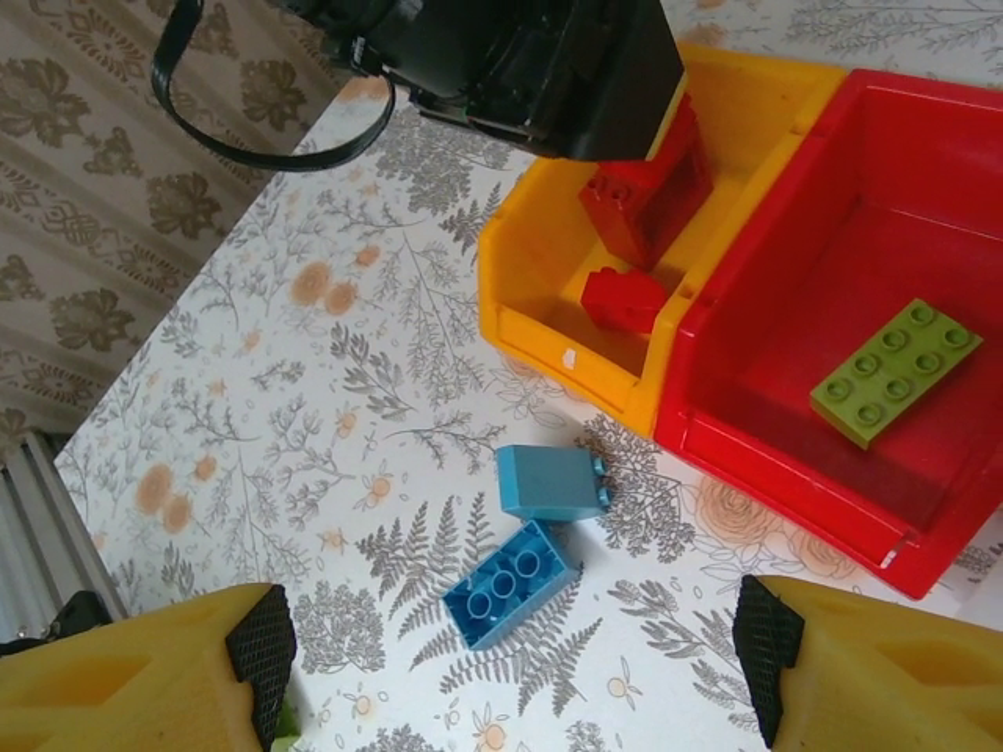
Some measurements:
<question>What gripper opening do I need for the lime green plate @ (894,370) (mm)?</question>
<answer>approximately 31mm</answer>
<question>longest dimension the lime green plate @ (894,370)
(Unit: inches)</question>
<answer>approximately 2.6in</answer>
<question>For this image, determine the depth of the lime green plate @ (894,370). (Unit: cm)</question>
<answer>approximately 26.2cm</answer>
